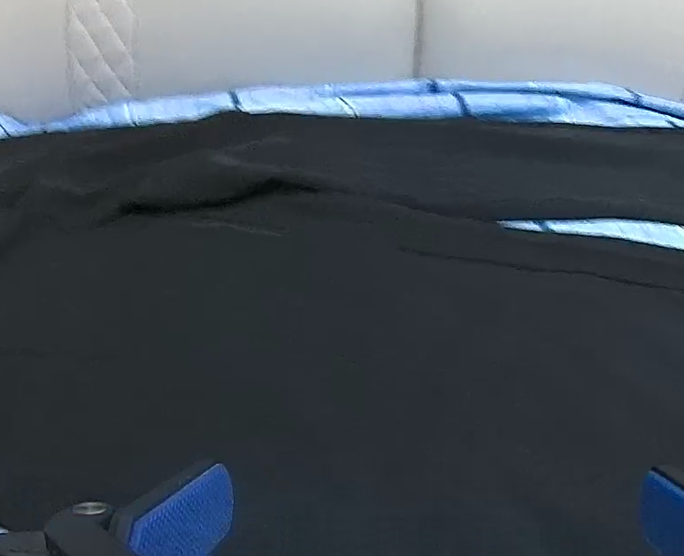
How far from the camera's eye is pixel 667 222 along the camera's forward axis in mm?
417

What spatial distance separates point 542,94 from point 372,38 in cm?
18.2

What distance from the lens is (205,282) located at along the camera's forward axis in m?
0.370

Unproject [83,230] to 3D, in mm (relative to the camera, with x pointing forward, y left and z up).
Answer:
(409, 171, 32)

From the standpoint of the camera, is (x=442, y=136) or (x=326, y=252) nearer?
(x=326, y=252)

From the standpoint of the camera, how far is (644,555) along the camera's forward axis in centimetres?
24.3

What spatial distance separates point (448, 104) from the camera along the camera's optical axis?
0.611 m

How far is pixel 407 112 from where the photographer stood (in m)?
0.598

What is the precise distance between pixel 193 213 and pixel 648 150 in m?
0.384

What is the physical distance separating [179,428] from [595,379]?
0.208m

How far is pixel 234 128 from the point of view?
1.690 ft

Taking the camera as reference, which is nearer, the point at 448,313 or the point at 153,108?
the point at 448,313

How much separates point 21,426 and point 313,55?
47.5 cm

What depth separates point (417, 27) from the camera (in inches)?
25.50

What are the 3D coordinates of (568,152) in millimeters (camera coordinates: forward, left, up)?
(505, -182, 104)

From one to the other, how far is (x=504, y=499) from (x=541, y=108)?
0.450m

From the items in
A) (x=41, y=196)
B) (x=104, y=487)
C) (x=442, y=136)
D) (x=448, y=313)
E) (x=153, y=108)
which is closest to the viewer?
(x=104, y=487)

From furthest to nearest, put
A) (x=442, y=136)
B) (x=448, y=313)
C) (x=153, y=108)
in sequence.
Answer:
(x=153, y=108) → (x=442, y=136) → (x=448, y=313)

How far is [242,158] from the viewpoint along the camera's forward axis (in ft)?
1.488

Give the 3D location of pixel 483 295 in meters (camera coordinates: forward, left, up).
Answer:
(0.362, -0.079, -0.009)

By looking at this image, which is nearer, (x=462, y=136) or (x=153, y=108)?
(x=462, y=136)

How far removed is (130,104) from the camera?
0.620 m

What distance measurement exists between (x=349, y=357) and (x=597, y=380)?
0.418 ft
